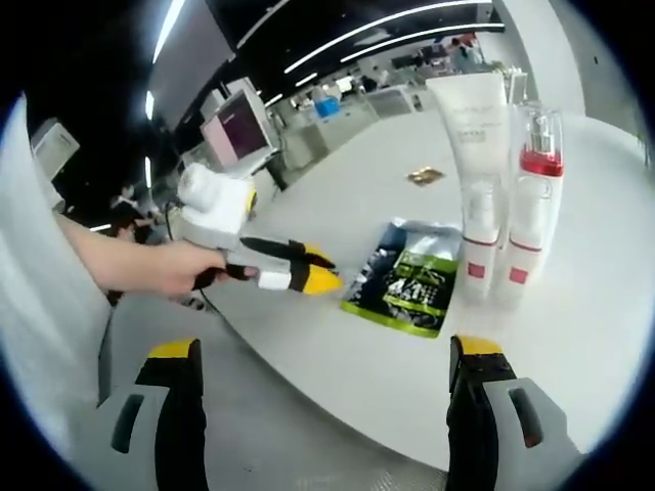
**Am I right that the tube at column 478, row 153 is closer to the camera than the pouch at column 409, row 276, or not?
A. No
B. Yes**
B

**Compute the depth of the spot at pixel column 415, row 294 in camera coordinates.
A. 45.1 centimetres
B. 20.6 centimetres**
B

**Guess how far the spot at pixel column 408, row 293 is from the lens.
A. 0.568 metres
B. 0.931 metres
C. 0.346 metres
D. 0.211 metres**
D

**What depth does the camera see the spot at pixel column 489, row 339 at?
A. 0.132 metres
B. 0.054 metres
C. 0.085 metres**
A

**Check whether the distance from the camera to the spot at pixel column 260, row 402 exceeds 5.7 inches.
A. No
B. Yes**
B

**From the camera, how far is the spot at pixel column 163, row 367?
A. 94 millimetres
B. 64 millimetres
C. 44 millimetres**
B

